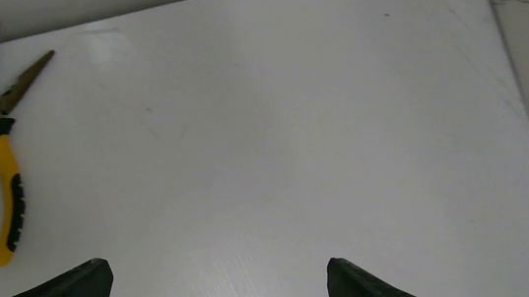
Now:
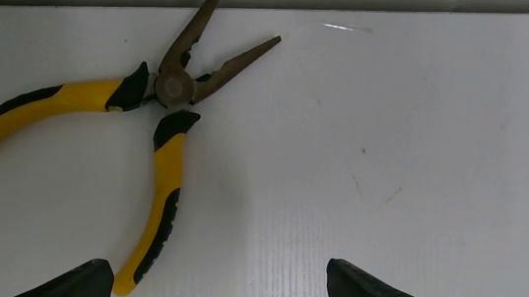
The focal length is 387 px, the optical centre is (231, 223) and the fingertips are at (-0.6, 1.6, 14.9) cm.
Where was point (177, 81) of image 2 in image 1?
out of view
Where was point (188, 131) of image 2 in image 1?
[9, 132]
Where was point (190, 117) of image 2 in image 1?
[6, 122]
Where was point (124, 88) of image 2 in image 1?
out of view
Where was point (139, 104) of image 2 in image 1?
out of view
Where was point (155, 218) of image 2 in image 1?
[7, 199]
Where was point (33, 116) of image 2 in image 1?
out of view
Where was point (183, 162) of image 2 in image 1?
[14, 154]
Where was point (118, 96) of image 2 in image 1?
out of view
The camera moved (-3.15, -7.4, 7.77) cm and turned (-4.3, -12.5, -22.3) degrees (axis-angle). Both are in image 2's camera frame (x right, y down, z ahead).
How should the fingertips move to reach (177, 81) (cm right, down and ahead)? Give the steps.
Same point in image 1: out of view, so can't triangulate
Depth by eye ≈ 18.4 cm
Right of the camera = (x - centre x) * depth / focal length = (177 - 231) * 18.4 / 387 = -2.6 cm
Down from the camera = (y - centre y) * depth / focal length = (81 - 223) * 18.4 / 387 = -6.8 cm
From the fingertips = (right, down, depth) - fingertips = (-2.6, -6.8, 18.4) - (-0.6, 1.6, 14.9) = (-2.0, -8.4, 3.5) cm
Between the fingers? no
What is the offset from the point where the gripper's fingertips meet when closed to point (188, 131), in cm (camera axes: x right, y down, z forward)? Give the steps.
Same point in image 1: (9, 132)
Lens distortion: small
Corrected for the turn = (9, 132) rotated by (4.3, 12.5, 22.3) degrees = (156, 52)
Disparity in y = 52 - 131 = -79 px
Pixels from centre = 52 - 223 = -171 px
Depth = (focal length * move down - pixels from centre * move ahead) / disparity = (387 * (-7.4) - (-171) * 7.77) / (-79) = (-2863.8 - (-1328.67)) / (-79) = -1535.13 / (-79) = 19.4 cm
Right of the camera = (x - centre x) * depth / focal length = (188 - 231) * 19.4 / 387 = -2.2 cm
Down from the camera = (y - centre y) * depth / focal length = (131 - 223) * 19.4 / 387 = -4.6 cm
From the fingertips = (right, down, depth) - fingertips = (-2.2, -4.6, 19.4) - (-0.6, 1.6, 14.9) = (-1.6, -6.2, 4.5) cm
Between the fingers? no
